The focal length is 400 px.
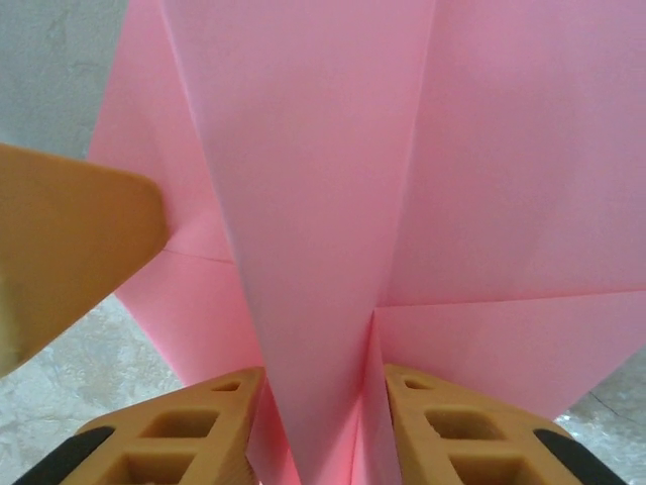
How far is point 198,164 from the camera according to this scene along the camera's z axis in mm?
105

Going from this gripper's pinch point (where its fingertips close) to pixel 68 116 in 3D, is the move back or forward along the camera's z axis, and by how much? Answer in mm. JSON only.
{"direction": "forward", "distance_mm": 33}

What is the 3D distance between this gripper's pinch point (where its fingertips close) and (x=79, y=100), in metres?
0.112

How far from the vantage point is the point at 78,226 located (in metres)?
0.066

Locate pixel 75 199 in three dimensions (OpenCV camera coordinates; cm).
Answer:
(-4.1, -0.7, 6.5)

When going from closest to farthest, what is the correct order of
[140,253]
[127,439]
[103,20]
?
[127,439]
[140,253]
[103,20]

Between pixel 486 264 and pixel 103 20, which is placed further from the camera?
pixel 103 20

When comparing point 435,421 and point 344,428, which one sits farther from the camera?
point 344,428

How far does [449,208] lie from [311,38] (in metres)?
0.047

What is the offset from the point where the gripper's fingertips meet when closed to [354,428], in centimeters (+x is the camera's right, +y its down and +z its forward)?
(0.8, 1.2, 0.2)

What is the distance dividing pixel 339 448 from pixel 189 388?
4.0 centimetres

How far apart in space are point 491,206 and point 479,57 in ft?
0.097

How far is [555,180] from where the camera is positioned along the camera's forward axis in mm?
78

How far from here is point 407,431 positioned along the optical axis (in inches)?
2.51

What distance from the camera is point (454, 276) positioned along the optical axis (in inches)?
3.46

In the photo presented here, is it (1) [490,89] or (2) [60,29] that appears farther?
(2) [60,29]

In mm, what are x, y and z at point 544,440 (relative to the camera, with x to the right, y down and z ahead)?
(34, 31, 60)

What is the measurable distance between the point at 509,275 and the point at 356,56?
5.6cm

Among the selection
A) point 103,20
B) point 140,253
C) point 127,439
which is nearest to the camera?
point 127,439

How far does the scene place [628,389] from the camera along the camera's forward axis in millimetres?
82

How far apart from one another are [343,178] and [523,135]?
0.037 m

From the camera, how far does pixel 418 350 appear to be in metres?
0.091

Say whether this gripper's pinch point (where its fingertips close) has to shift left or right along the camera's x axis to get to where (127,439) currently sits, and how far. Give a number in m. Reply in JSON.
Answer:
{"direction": "left", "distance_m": 0.031}

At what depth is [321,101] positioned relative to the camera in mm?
87

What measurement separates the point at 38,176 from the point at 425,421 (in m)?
0.072

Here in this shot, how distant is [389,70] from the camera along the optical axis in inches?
3.25

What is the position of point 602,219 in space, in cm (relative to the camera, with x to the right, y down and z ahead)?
(5.4, -0.4, 7.6)
